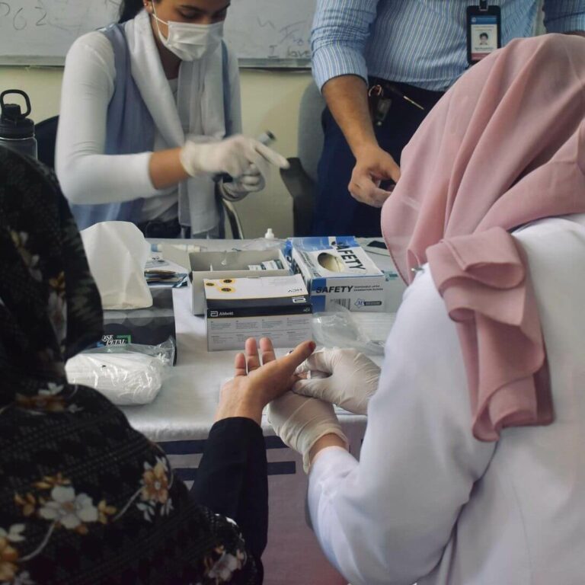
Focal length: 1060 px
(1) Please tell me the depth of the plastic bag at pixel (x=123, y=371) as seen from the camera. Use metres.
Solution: Roughly 1.655 m
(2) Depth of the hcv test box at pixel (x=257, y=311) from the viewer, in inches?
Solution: Roughly 71.1 in
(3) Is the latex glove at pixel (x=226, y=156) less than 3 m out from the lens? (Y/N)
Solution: Y
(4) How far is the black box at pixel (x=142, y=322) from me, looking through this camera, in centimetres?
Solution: Roughly 180.5 cm
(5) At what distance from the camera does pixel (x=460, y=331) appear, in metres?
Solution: Roughly 1.264 m
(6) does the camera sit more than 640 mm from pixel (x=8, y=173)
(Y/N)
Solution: Y
